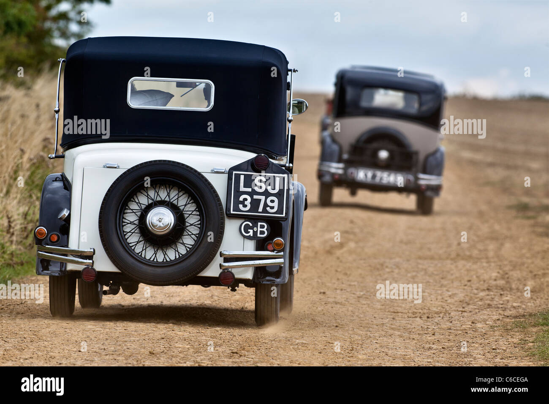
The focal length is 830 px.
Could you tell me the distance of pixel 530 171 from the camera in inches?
1121

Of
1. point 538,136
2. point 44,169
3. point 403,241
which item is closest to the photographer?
point 44,169

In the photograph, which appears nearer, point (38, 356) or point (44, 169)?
point (38, 356)

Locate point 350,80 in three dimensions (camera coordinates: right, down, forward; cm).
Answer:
(147, -236, 1614)

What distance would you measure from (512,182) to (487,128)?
76.3ft

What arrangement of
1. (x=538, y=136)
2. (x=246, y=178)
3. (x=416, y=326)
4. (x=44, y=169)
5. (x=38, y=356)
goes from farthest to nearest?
(x=538, y=136) > (x=44, y=169) > (x=416, y=326) > (x=246, y=178) > (x=38, y=356)

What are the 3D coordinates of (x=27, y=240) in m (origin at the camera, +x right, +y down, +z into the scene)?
(-2.80, 0.43, 9.45)

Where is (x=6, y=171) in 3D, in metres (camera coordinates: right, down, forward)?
(-3.07, -0.35, 9.54)

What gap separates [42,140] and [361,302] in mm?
5094

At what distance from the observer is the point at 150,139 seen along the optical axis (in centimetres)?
625

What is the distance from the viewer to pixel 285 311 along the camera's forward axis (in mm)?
7301

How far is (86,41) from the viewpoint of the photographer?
6.56m

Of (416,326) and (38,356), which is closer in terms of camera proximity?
(38,356)

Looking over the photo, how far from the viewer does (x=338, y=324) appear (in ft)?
22.9

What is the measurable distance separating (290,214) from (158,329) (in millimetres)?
1280

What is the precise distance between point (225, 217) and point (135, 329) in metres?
1.01

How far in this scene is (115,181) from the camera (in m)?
5.70

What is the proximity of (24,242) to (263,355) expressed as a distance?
16.4ft

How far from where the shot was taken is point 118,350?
5117 millimetres

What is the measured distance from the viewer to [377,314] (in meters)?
7.73

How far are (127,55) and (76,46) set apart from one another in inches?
17.5

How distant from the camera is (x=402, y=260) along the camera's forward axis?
11289mm

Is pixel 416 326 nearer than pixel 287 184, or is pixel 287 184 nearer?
pixel 287 184
